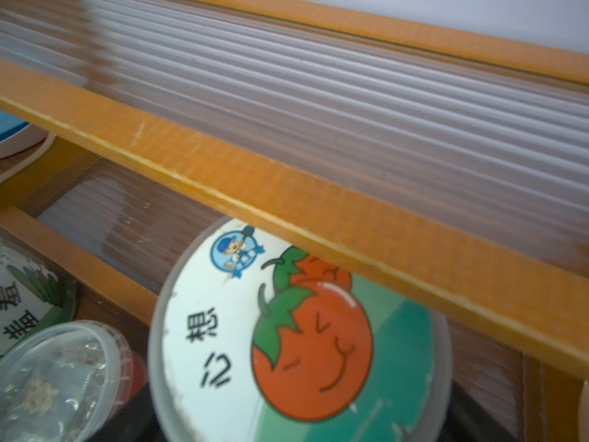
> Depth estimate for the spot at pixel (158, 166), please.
8 centimetres
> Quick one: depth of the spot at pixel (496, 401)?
19 centimetres
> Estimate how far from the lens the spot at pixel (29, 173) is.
25 centimetres
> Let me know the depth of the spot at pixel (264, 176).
8 centimetres
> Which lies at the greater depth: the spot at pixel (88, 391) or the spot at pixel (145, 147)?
the spot at pixel (88, 391)
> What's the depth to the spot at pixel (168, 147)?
8 centimetres
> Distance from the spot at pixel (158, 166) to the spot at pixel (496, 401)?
26 centimetres
